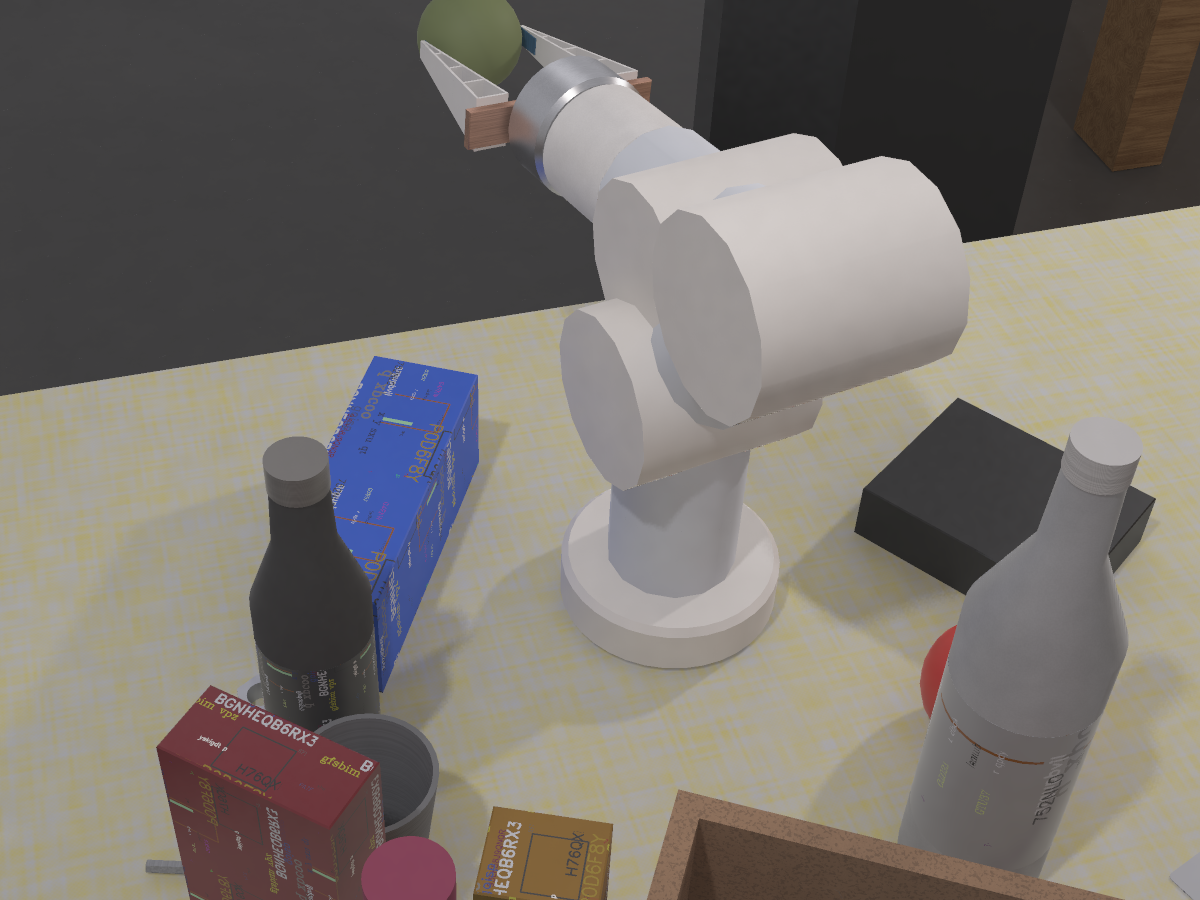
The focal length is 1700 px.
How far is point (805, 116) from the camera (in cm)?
187.2
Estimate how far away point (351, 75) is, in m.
2.852
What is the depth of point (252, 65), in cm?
286.2
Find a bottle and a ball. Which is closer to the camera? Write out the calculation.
Bottle: pixel (1029, 672), depth: about 75.7 cm
Ball: pixel (474, 34), depth: about 104.8 cm
Compare the depths: 75.7 < 104.8
Closer: bottle
